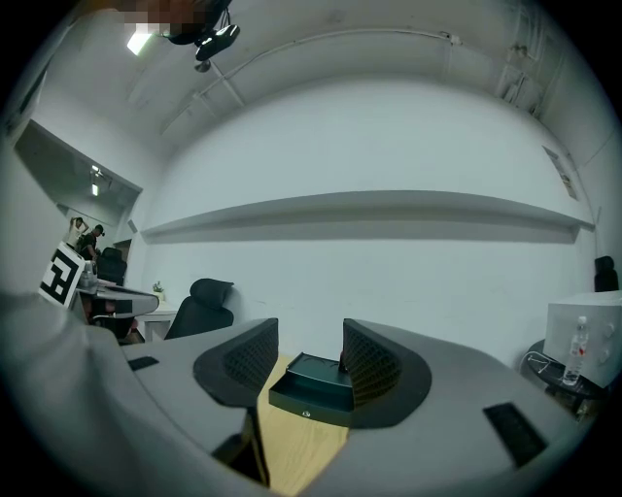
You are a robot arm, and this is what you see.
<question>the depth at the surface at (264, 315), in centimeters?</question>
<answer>about 71.0 cm</answer>
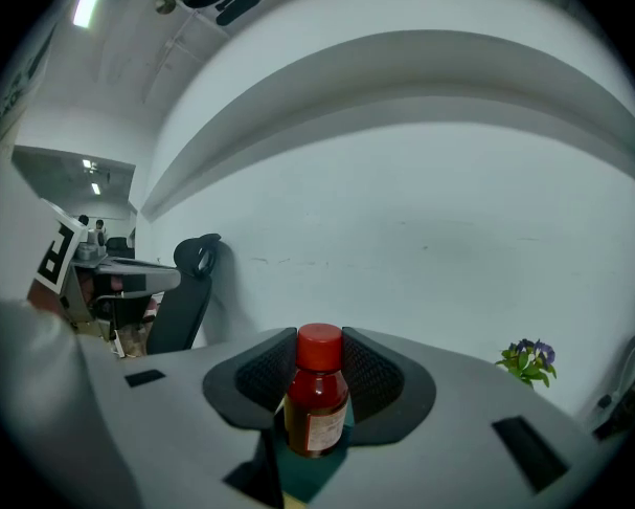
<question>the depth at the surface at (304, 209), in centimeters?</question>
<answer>about 41.4 cm</answer>
